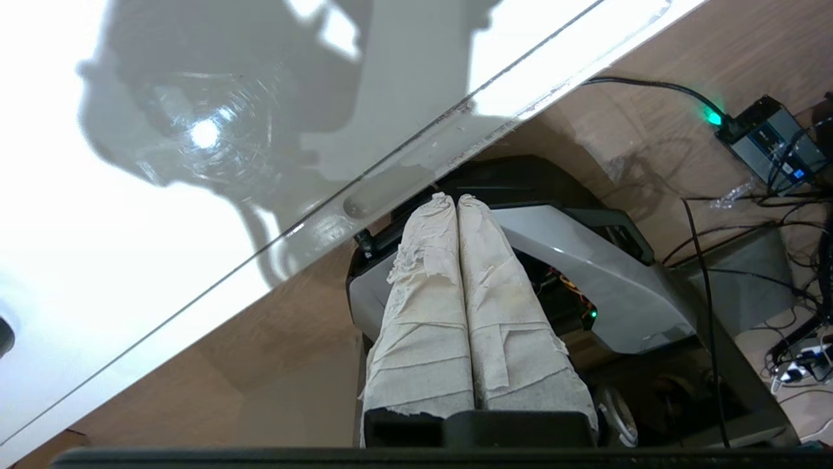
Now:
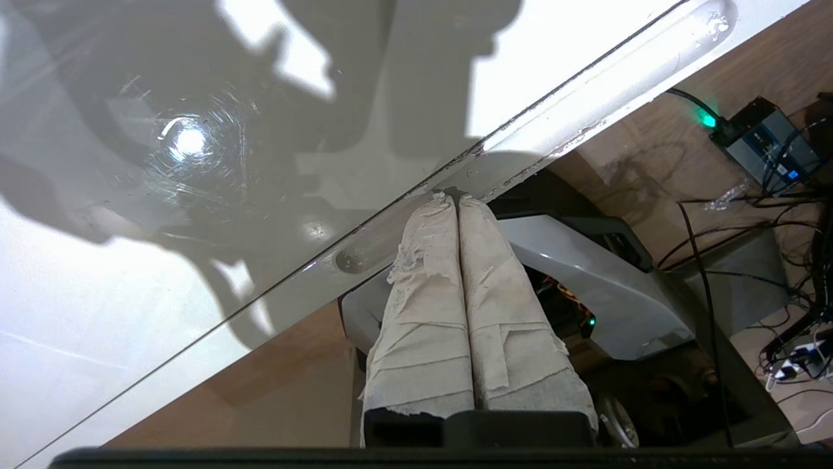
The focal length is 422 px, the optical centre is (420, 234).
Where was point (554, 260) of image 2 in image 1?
[556, 250]
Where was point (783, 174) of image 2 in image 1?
[789, 173]
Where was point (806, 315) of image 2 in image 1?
[813, 317]
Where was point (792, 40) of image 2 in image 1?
[799, 39]
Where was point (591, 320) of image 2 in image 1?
[592, 312]
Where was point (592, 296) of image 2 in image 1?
[593, 286]
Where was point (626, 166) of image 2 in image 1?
[631, 162]
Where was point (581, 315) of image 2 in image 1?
[583, 307]
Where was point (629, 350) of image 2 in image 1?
[631, 343]
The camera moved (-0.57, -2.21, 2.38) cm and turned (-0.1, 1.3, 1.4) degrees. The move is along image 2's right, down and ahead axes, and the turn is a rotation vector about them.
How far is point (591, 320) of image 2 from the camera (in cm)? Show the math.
Match in image 1: (592, 312)
Lens distortion: small
Corrected for the turn = (592, 312) rotated by (0.1, -1.3, -1.4) degrees = (583, 306)
Parallax in y = 306 - 320 = -14 px
Pixels from centre = 306 - 234 = 72 px
Depth = (focal length × move down - pixels from centre × move ahead) / parallax = (422 × (-2.21) - 72 × 2.38) / (-14) = (-932.62 - 171.36) / (-14) = -1103.98 / (-14) = 78.9 cm
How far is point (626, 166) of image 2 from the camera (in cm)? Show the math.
Match in image 1: (631, 162)
Lens distortion: small
Corrected for the turn = (631, 162) rotated by (0.1, -1.3, -1.4) degrees = (617, 157)
Parallax in x = 617 - 626 = -9 px, too small to triangulate
Estimated depth ≈ 85.5 cm
